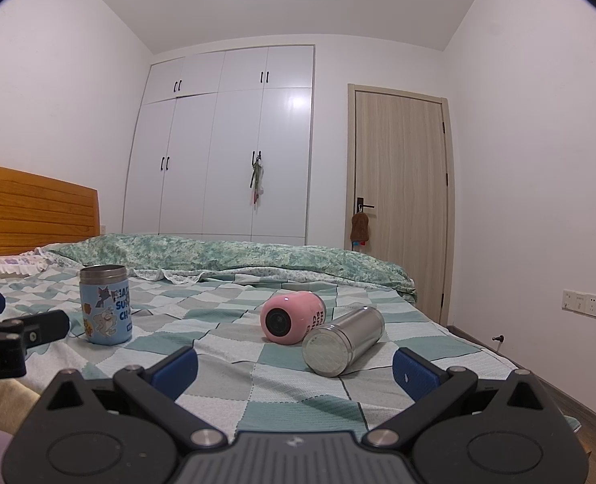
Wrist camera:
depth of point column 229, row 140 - 236.6 centimeters.
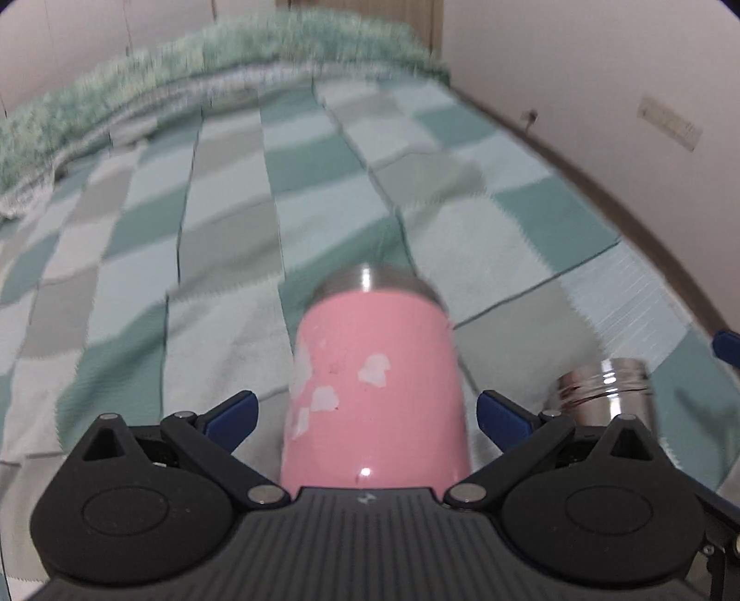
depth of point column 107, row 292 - 24.2 centimeters.
